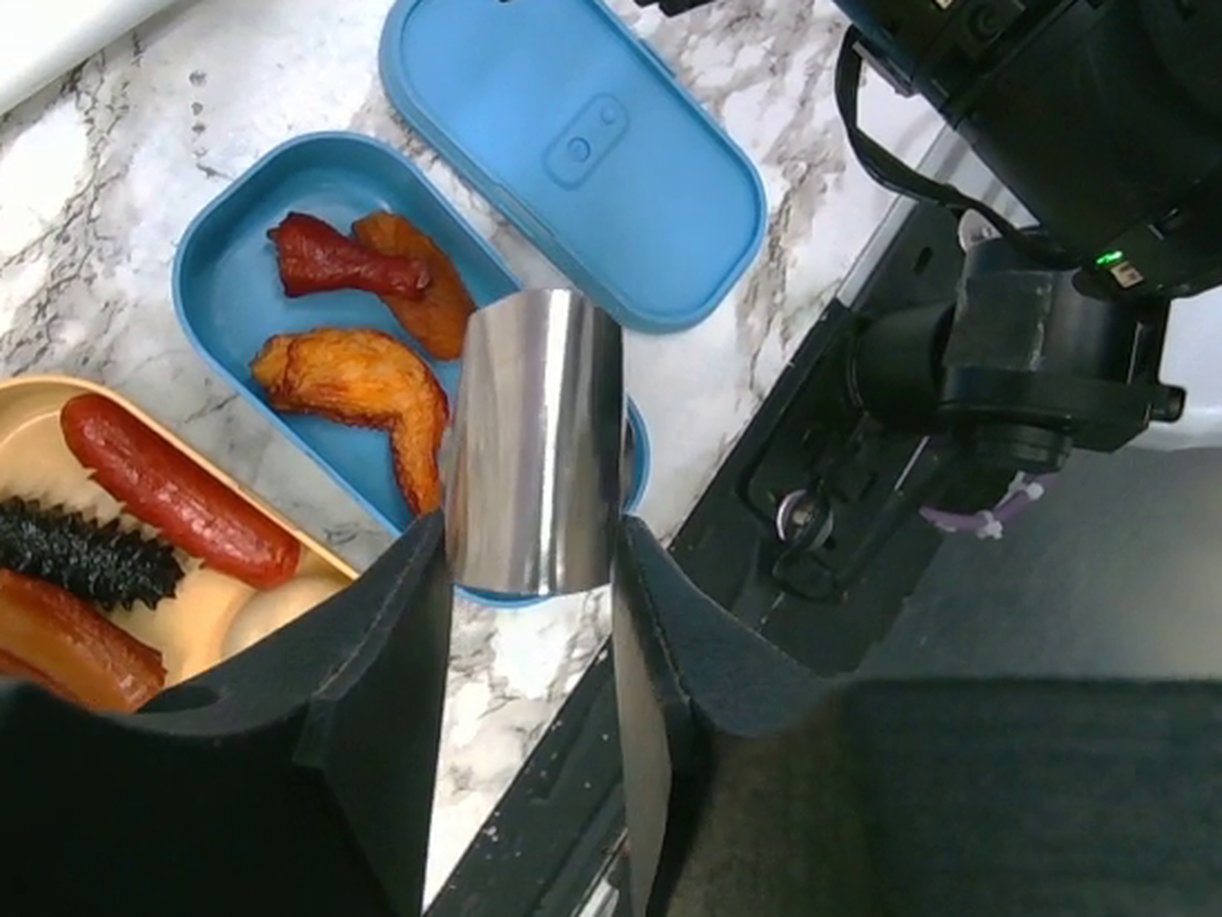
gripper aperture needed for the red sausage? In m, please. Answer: 0.026 meters
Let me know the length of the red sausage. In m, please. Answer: 0.094 meters
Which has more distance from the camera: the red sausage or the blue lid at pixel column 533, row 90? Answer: the blue lid
